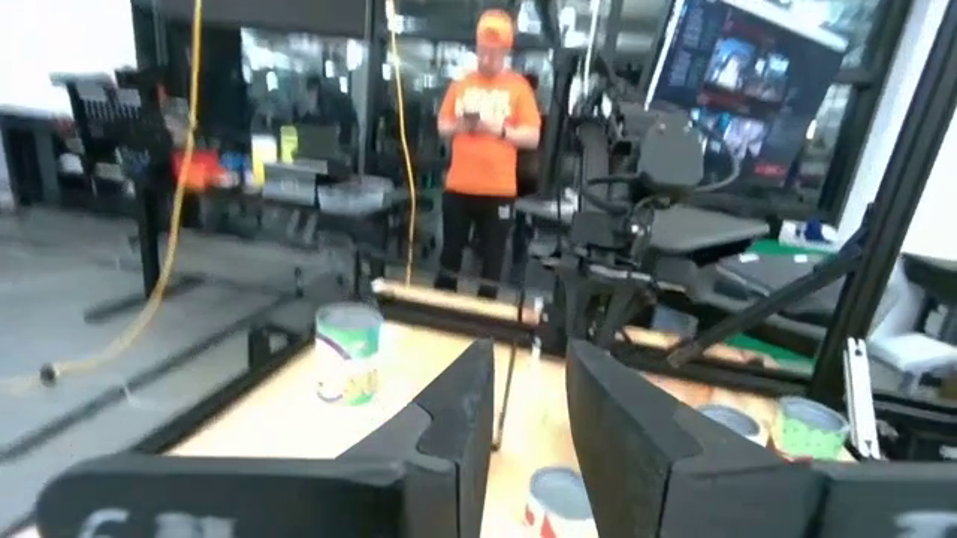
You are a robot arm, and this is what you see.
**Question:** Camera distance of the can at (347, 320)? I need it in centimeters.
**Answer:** 47.6 centimeters

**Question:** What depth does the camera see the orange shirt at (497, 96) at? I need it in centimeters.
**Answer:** 227.8 centimeters

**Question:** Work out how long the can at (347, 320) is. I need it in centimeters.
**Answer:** 10.2 centimeters

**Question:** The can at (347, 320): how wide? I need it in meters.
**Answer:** 0.059 meters

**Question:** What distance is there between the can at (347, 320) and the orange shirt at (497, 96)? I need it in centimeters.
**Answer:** 201.8 centimeters

